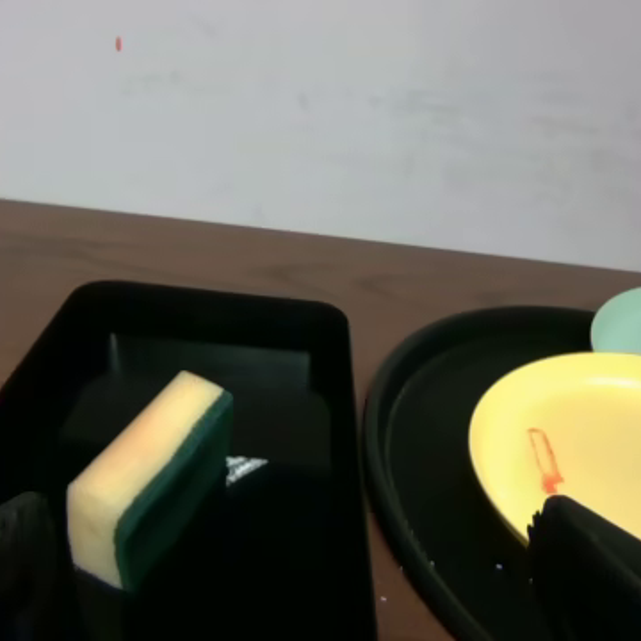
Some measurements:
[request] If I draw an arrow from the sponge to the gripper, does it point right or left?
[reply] Right.
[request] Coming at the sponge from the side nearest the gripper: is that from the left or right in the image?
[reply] Right.
